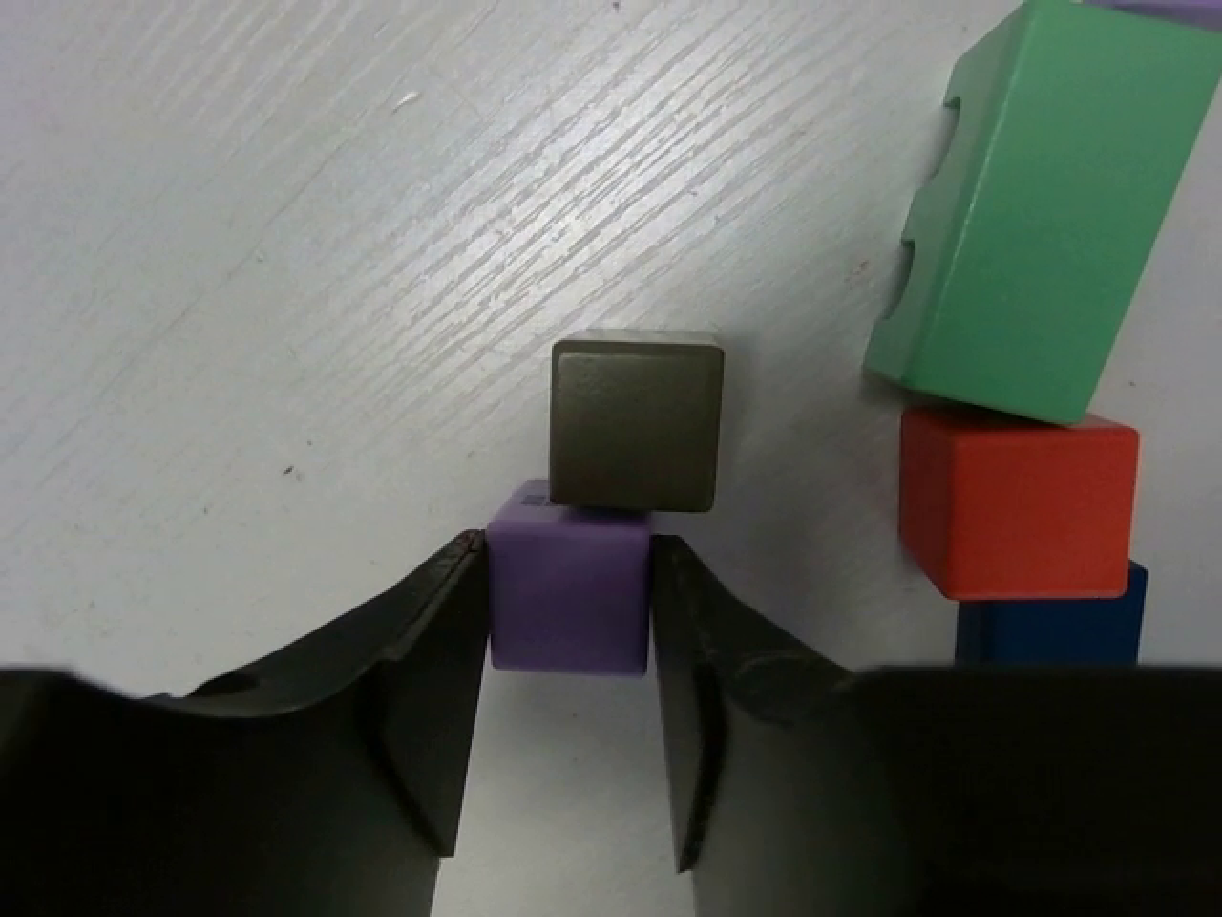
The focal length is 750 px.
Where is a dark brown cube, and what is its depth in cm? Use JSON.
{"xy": [640, 426], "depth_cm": 12.8}
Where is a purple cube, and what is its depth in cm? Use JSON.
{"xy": [568, 608], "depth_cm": 13.7}
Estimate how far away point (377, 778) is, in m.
0.08
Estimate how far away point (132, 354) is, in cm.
16.7
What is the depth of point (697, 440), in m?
0.13
